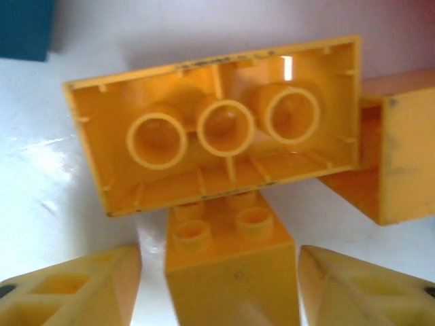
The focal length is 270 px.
### Is the distance from the camera to the square yellow-orange brick at column 227, row 255 smaller than the distance from the camera to the spot at pixel column 71, row 181?
A. No
B. Yes
B

### Could you estimate how far the spot at pixel column 272, row 92 is from the camera?
A. 0.130 metres
B. 0.267 metres
C. 0.031 metres
D. 0.064 metres
D

### From where the camera sits, does the spot at pixel column 397, row 35 lie nearer than the spot at pixel column 165, row 112?
A. Yes
B. No
B

### Find the depth of the adjacent upturned long brick at column 218, row 126.
A. 0.072 metres
B. 0.105 metres
A

### I want to know how far the spot at pixel column 243, row 273 is from the camera.
A. 0.045 metres
B. 0.064 metres
B

### What's the z-distance of the spot at pixel column 11, row 28 from the camera?
A. 0.031 metres
B. 0.061 metres
B

### Please determine how far apart the spot at pixel column 11, row 28 and the spot at pixel column 71, row 181 are.
A. 0.043 metres
B. 0.061 metres
A

### distance from camera to the spot at pixel column 250, row 99?
A. 0.072 metres
B. 0.264 metres
C. 0.037 metres
D. 0.138 metres
A

